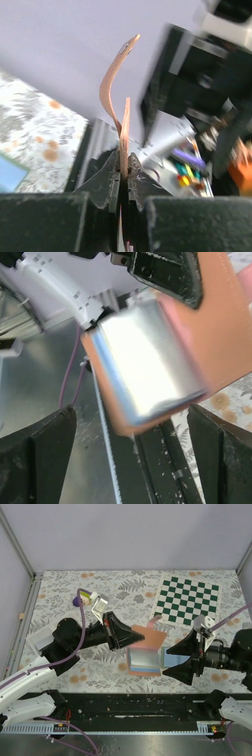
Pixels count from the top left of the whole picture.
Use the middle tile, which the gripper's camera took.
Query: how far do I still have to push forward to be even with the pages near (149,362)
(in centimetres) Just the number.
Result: 5
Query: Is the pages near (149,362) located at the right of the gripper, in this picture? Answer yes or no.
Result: yes
